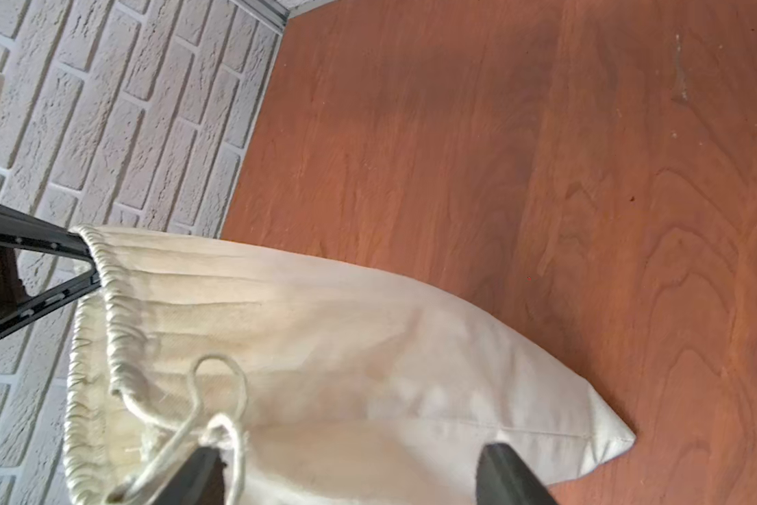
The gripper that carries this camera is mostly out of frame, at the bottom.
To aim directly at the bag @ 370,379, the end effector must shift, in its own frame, down.
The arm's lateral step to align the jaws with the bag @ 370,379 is 0.6 centimeters to the right.
